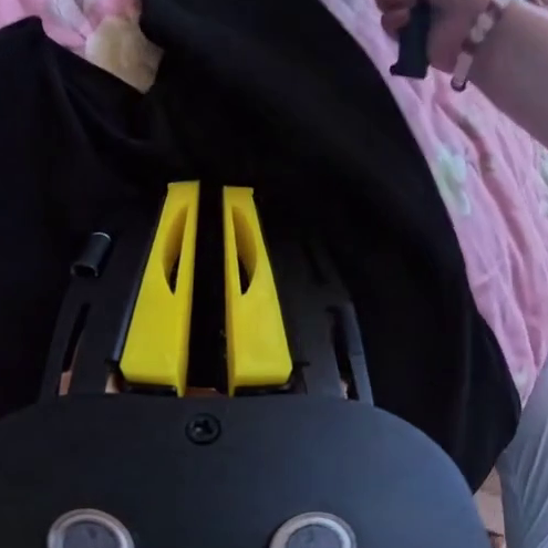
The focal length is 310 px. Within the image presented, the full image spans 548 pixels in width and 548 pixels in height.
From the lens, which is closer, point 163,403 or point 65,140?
point 163,403

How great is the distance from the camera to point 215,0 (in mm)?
160

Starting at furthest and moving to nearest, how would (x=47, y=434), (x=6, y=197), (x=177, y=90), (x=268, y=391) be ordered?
(x=177, y=90) → (x=6, y=197) → (x=268, y=391) → (x=47, y=434)

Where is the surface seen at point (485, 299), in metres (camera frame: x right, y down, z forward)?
(0.186, 0.033, 0.251)

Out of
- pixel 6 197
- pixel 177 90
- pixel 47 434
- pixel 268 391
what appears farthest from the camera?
pixel 177 90

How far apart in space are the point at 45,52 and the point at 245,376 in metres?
0.189

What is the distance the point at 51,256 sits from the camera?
0.133 meters

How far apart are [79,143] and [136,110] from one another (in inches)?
1.54

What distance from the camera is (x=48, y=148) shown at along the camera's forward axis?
12.4cm

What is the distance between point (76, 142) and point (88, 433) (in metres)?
0.142

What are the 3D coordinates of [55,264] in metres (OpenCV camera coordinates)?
(-0.108, 0.001, 0.134)

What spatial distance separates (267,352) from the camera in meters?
0.073

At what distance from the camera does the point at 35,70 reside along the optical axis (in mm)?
110

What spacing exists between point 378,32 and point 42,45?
28.8 centimetres

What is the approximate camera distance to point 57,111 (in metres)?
0.122

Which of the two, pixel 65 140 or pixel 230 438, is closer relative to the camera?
pixel 230 438

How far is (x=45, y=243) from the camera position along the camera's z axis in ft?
0.431

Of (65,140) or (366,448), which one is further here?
(65,140)

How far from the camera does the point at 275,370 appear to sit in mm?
71

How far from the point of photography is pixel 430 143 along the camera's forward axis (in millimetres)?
237

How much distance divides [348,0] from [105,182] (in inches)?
11.09

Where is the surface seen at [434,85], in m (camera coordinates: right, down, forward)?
(0.174, -0.176, 0.262)
